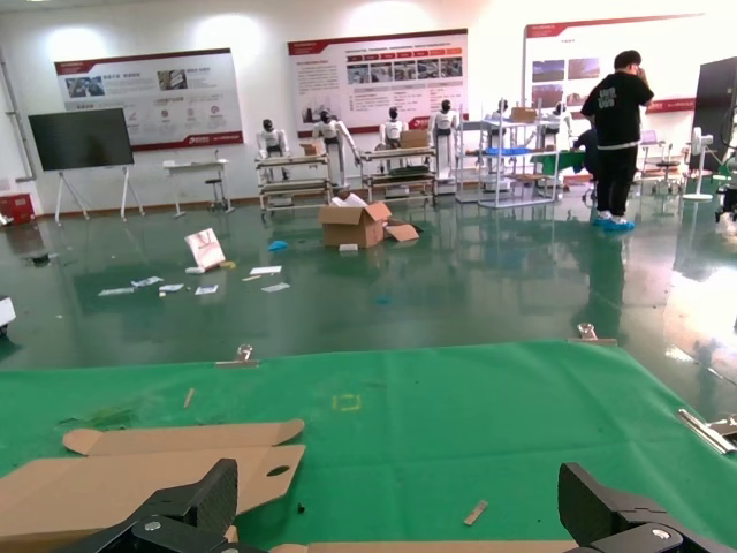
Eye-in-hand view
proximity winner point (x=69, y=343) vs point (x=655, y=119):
Point (x=69, y=343)
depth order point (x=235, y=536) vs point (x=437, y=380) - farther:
Point (x=437, y=380)
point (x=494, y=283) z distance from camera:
3.36 m
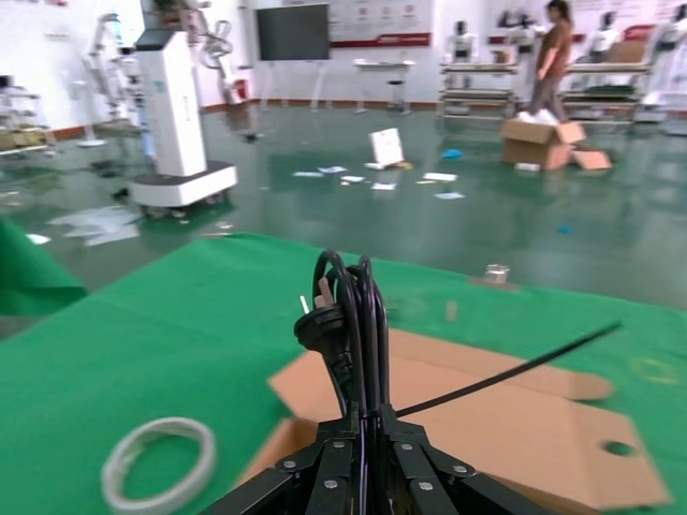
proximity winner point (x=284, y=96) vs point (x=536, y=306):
Point (x=536, y=306)
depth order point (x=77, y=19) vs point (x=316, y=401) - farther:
Point (x=77, y=19)
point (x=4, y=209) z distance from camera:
3.16 m
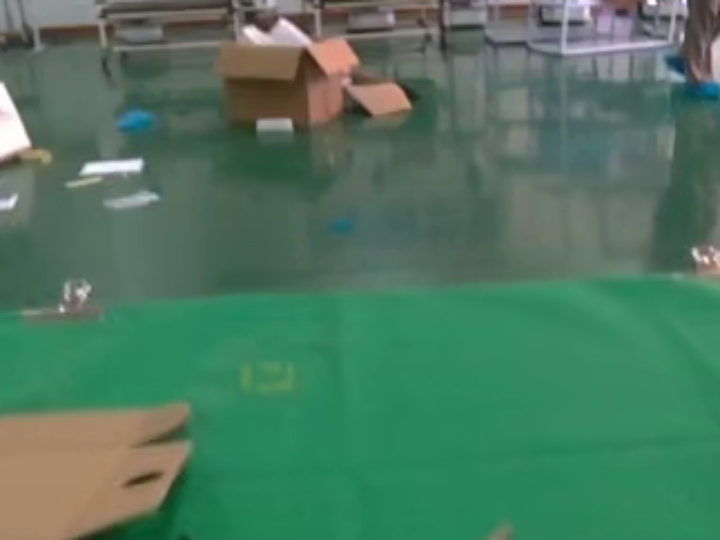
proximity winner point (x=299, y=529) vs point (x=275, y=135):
Point (x=299, y=529)
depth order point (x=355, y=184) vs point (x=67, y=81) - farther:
Point (x=67, y=81)
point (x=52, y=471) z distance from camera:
0.54 m
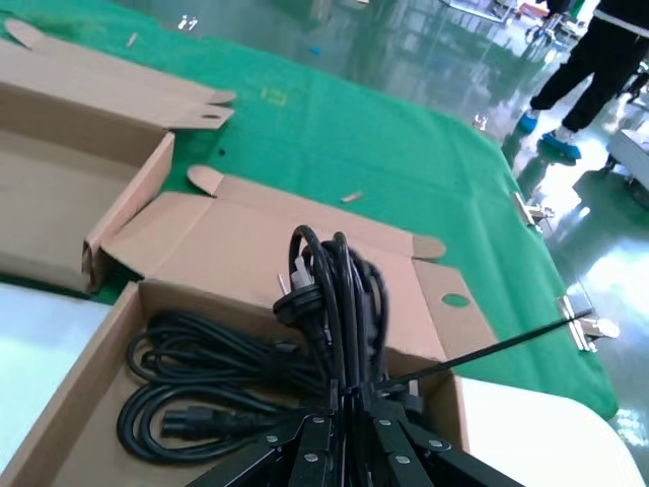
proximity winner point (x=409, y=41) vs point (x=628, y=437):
Point (x=628, y=437)
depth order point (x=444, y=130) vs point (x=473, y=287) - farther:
Point (x=444, y=130)
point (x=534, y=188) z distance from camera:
2.52 m
